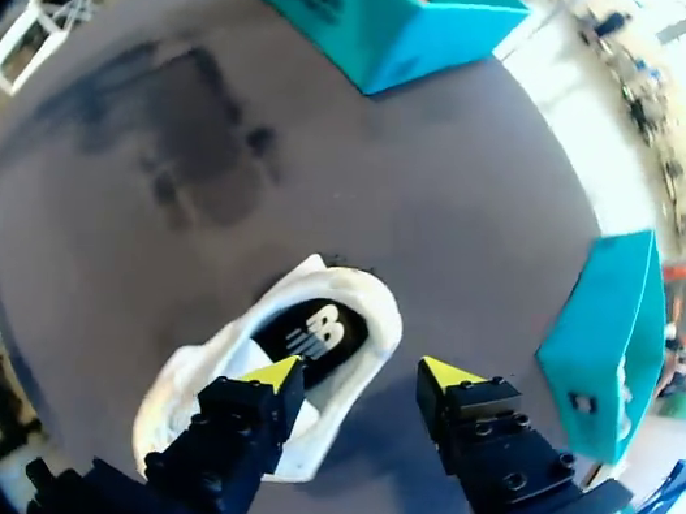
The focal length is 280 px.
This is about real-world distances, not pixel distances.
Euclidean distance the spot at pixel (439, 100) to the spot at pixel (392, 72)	9.4 cm
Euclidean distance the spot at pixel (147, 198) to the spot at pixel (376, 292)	23.7 cm
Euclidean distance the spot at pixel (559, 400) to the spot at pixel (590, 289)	18.7 cm
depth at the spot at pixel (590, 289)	29.8 cm
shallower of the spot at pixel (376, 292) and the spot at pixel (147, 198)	The spot at pixel (376, 292)
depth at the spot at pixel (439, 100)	30.4 cm
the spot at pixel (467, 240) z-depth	28.9 cm
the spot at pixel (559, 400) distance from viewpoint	29.2 cm
